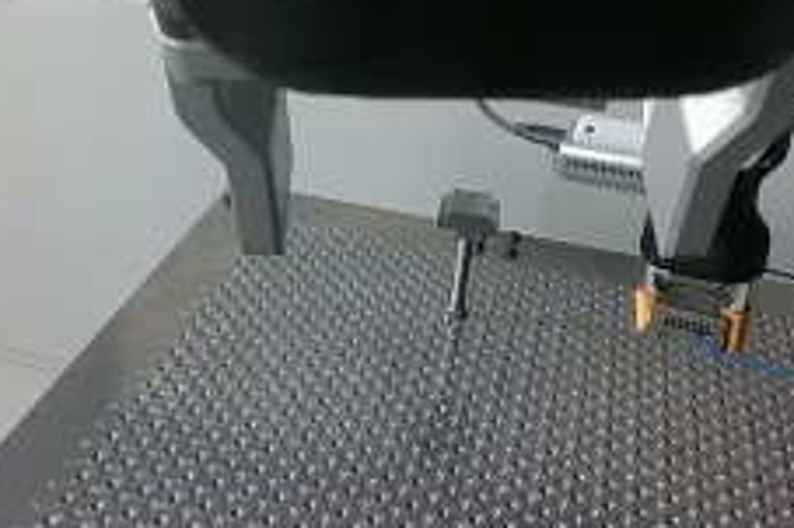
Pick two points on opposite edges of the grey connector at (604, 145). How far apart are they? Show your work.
True size ≈ 3.6 cm
Edge pixels: (597, 183), (610, 117)
Size in pixels = √((610 - 597)² + (183 - 117)²) = 67 px
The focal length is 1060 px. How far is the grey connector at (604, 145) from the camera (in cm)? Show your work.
Depth = focal length · true size / size in pixels = 1060 · 3.6 / 67 = 57.0 cm
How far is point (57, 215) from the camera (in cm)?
167.7
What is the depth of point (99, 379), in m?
0.745
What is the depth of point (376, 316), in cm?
85.0
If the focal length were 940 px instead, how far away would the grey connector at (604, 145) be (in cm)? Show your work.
Depth = focal length · true size / size in pixels = 940 · 3.6 / 67 = 50.5 cm
